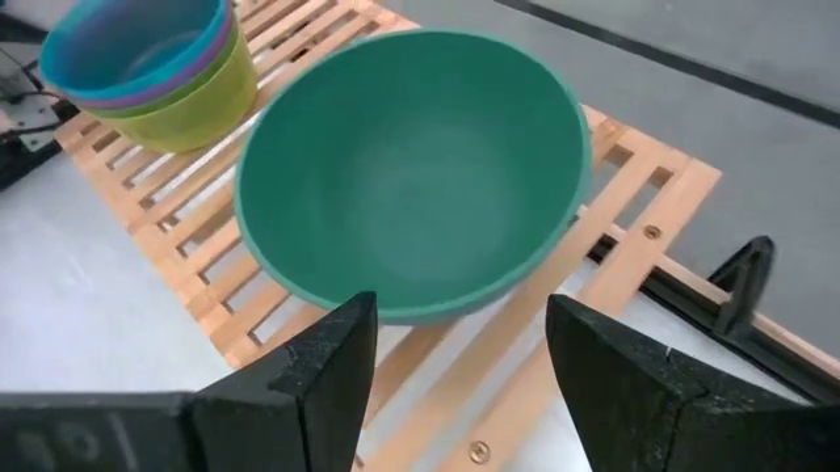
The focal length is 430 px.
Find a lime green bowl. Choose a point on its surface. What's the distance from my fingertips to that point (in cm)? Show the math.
Where the fingertips would meet: pixel (465, 310), depth ≈ 10.9 cm
Lime green bowl: pixel (181, 126), depth ≈ 27.2 cm
Ahead = object depth - fingertip depth = 27.2 - 10.9 = 16.3 cm
Right of the fingertips ≈ -16.7 cm
Down from the fingertips ≈ -9.0 cm
Straight-line distance = √(ahead² + right² + down²) = √(16.3² + (-16.7)² + (-9.0)²) = 25.0 cm
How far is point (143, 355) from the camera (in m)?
0.426
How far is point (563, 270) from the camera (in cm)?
21.5
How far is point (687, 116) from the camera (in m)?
1.459
